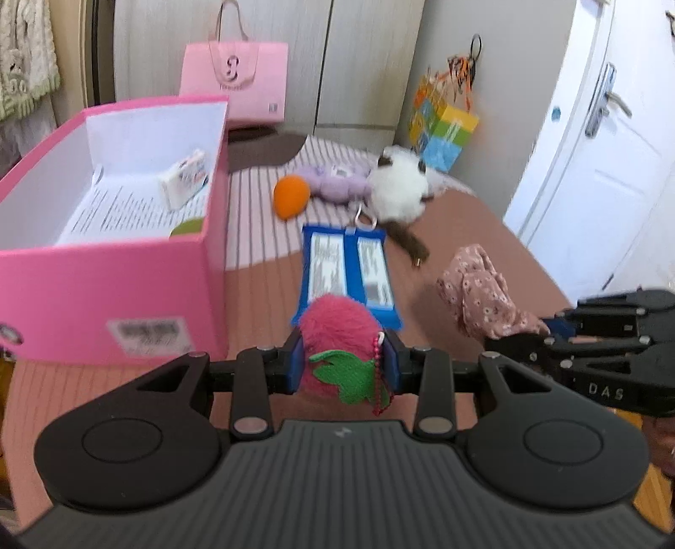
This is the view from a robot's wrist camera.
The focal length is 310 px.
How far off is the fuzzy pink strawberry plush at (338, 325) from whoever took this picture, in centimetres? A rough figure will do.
14 centimetres
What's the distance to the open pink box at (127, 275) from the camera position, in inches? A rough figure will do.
5 inches
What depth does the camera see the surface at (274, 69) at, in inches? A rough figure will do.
31 inches
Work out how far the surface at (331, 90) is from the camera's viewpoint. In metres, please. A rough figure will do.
0.99 metres
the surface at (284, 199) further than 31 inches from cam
no
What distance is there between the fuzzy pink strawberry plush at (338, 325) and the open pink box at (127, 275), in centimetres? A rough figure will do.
10 centimetres
